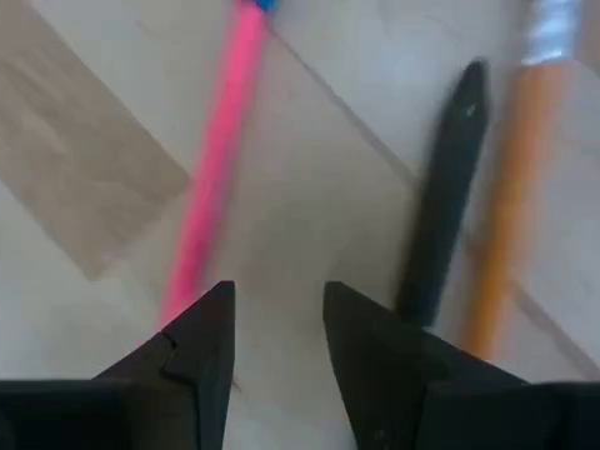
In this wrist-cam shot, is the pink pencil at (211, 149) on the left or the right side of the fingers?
left
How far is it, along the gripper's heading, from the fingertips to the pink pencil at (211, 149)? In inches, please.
0.7 in
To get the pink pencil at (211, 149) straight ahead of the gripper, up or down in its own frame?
up
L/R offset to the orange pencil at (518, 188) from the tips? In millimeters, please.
right: 58 mm
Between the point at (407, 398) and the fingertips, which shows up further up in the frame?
the fingertips
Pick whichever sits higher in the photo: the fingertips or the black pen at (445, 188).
the black pen at (445, 188)
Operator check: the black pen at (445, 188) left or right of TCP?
right
